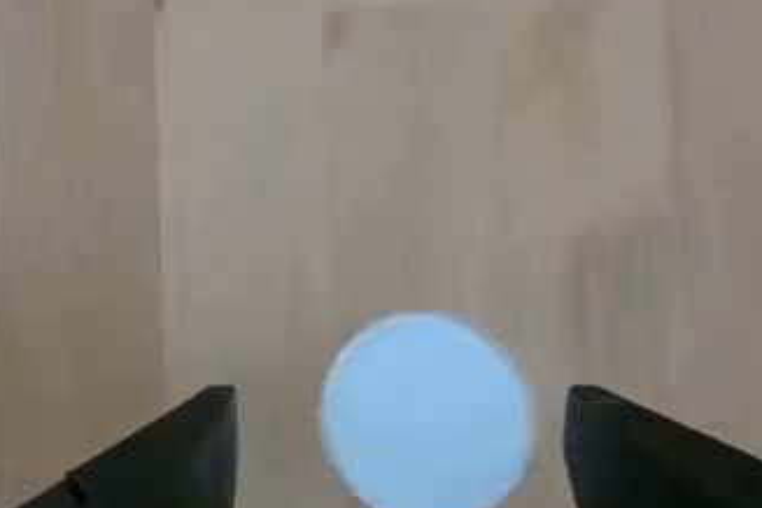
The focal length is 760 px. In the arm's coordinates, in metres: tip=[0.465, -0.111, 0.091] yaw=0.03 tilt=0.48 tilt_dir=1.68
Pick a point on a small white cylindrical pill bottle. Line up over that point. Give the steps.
Small white cylindrical pill bottle: pixel (427, 418)
Spot straight below the gripper: (392, 408)
Error right in the image ≈ 0.006 m
Error up in the image ≈ -0.001 m
Image right, in the arm's axes = (cos(yaw), sin(yaw)) = (cos(0.03), sin(0.03)) = (1.000, 0.030)
Image up, in the arm's axes = (-sin(yaw), cos(yaw)) = (-0.030, 1.000)
Move = error right × image right + error up × image up = 0.006 × (1.000, 0.030) + (-0.001) × (-0.030, 1.000) = (0.006, -0.001) m
Target = tip + move = (0.465, -0.111) + (0.006, -0.001) = (0.471, -0.112) m
Distance to move = √(0.006² + (-0.001)²) = 0.006 m
Lined up already (within 0.02 m)? 0.006 < 0.02, so yes
